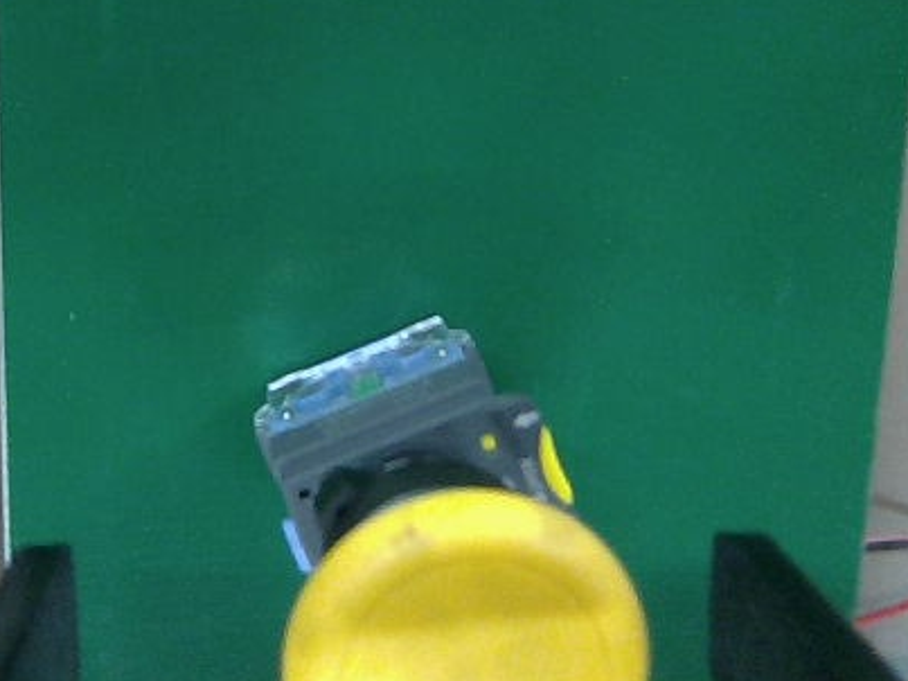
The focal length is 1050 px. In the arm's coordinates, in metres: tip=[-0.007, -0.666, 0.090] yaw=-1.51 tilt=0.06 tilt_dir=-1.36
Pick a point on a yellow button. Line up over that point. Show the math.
Yellow button: at (463, 607)
Spot straight below the gripper: (385, 562)
Offset right in the picture ~ 0.007 m
Offset up in the picture ~ 0.005 m, after correcting for the viewing angle (in raw pixels, the point is below the landing spot)
Picture right, in the arm's axes = (cos(yaw), sin(yaw)) = (cos(-1.51), sin(-1.51)) = (0.061, -0.998)
Picture up, in the arm's axes = (-sin(yaw), cos(yaw)) = (0.998, 0.061)
Move = offset right * picture right + offset up * picture up = 0.007 * (0.061, -0.998) + 0.005 * (0.998, 0.061) = (0.005, -0.007) m
Target = tip + move = (-0.007, -0.666) + (0.005, -0.007) = (-0.002, -0.673) m
Length of the move = sqrt(0.005**2 + (-0.007)**2) = 0.009 m
Lined up before the move (within 0.02 m)? 0.009 < 0.02, so yes
